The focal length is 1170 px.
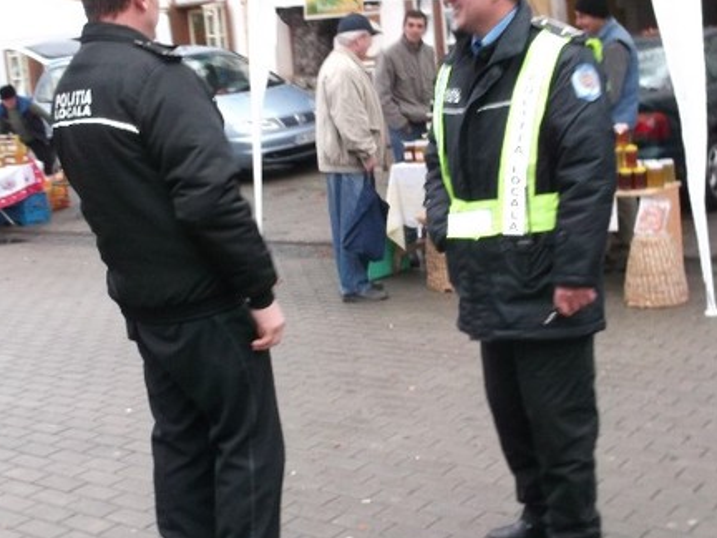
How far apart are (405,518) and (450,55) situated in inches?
69.4

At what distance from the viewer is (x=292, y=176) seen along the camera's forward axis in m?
15.3

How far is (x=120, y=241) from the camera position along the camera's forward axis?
3.35 metres

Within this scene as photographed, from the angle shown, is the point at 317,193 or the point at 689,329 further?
the point at 317,193

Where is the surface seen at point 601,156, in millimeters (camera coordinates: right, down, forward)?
(723, -333, 3449)

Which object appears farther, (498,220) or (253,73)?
(253,73)

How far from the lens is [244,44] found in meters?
24.3

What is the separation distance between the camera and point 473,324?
3700 mm

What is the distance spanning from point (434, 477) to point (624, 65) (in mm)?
3849

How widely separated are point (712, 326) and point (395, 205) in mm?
2485

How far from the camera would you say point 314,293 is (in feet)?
28.3

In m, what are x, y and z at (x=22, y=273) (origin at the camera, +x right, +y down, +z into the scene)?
(-3.05, 0.04, 10.64)

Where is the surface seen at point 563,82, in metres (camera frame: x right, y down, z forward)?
(0.62, -0.56, 3.48)

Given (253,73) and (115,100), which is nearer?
(115,100)

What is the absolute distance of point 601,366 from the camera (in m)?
6.13

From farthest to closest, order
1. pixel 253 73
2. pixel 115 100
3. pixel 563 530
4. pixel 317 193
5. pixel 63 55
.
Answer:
pixel 63 55, pixel 317 193, pixel 253 73, pixel 563 530, pixel 115 100

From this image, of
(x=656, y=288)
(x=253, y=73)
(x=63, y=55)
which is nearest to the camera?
(x=656, y=288)

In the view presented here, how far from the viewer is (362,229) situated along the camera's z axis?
26.4 feet

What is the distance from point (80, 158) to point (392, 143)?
7078 mm

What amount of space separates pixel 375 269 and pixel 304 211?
3801mm

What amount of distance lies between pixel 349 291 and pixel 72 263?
379 centimetres

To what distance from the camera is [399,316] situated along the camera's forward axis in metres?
7.64

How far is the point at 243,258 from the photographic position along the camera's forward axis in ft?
10.6
